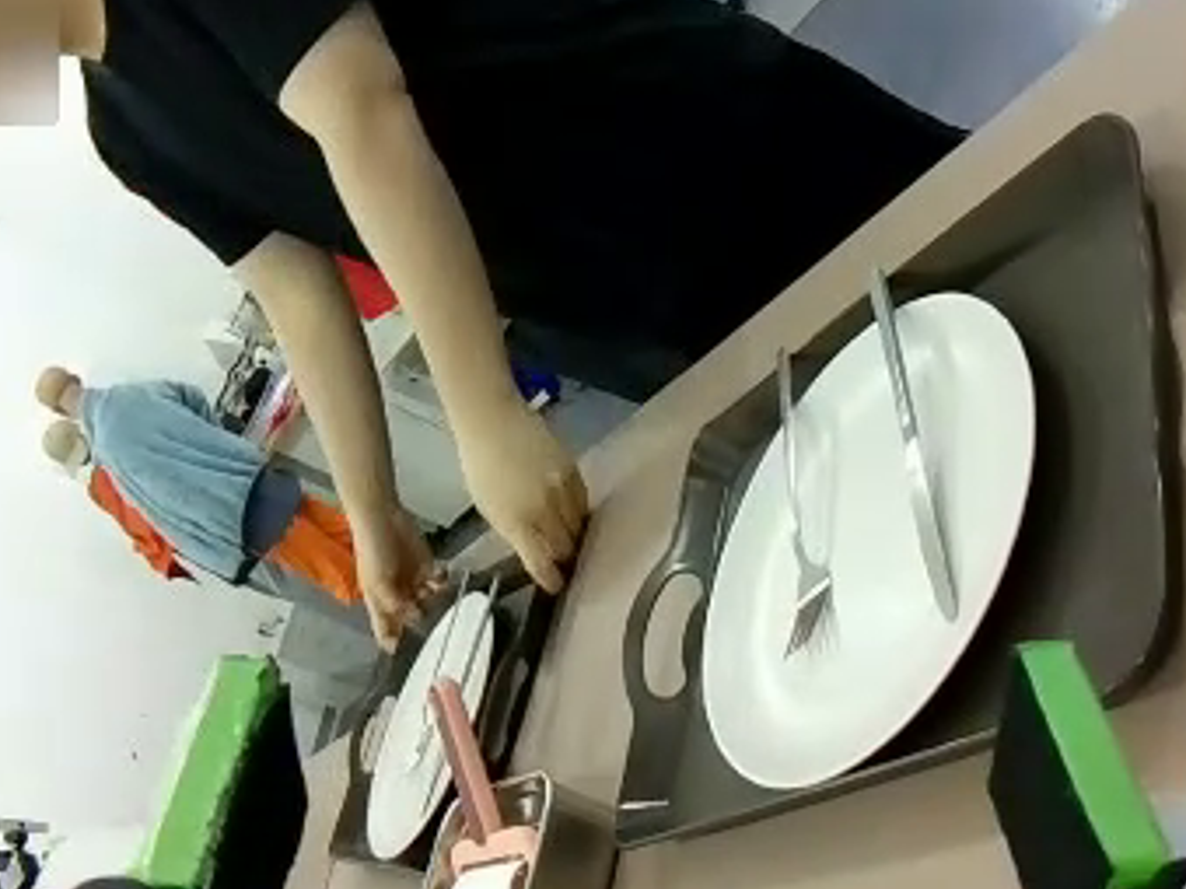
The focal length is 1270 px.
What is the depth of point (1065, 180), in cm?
58.3
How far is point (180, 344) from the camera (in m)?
5.21
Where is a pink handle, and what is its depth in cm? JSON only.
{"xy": [474, 764], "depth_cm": 77.4}
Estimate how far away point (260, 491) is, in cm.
399.0
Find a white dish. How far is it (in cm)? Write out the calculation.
Location: (799, 719)
Edge pixels: (772, 786), (968, 295)
Apparent size = sqrt((968 - 772)**2 + (786 - 295)**2) = 529 px
True size ~ 25.4 cm
Distance from the camera = focal length * true size / apparent size = 1270 * 25.4 / 529 = 61.0 cm
